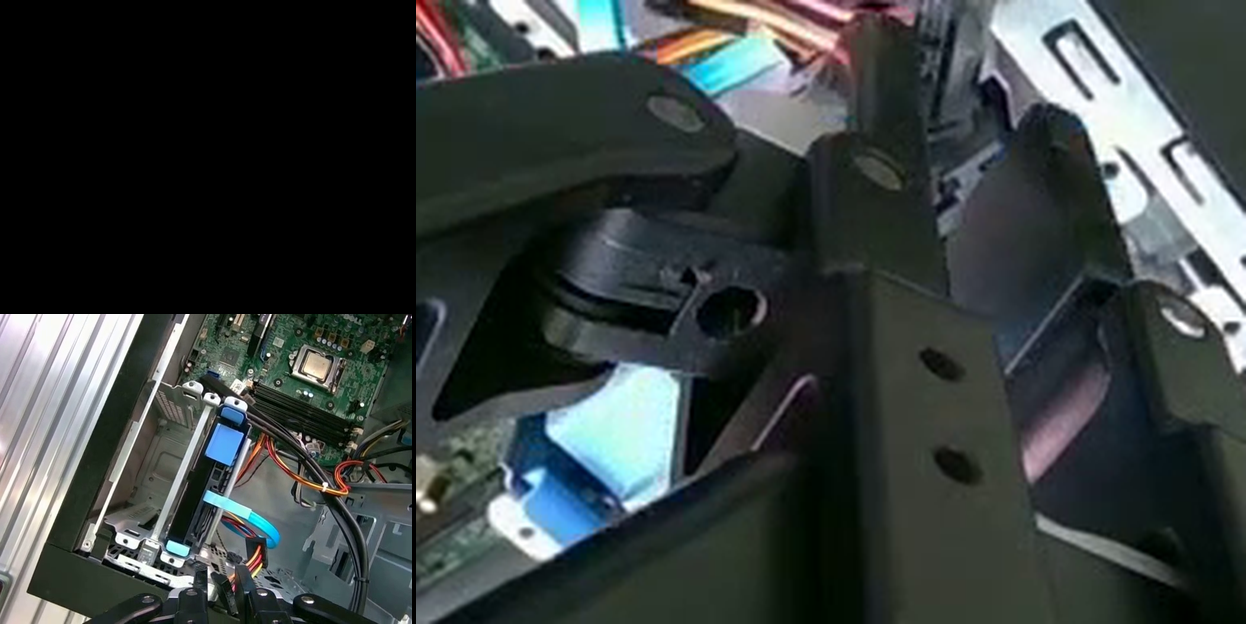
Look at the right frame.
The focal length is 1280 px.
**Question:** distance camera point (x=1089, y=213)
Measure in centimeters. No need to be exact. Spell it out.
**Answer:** Fourteen centimetres

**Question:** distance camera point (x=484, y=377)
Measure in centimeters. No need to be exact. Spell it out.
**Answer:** Ten centimetres

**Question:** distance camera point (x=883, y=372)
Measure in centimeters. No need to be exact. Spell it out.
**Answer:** Nine centimetres

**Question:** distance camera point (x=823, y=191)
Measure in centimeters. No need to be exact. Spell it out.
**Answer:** Twelve centimetres

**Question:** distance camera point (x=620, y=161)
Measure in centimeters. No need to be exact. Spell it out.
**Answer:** Ten centimetres

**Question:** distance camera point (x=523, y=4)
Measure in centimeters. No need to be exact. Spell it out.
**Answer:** Thirty-four centimetres

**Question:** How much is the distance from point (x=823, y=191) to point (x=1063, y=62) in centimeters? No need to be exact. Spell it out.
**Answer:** Six centimetres

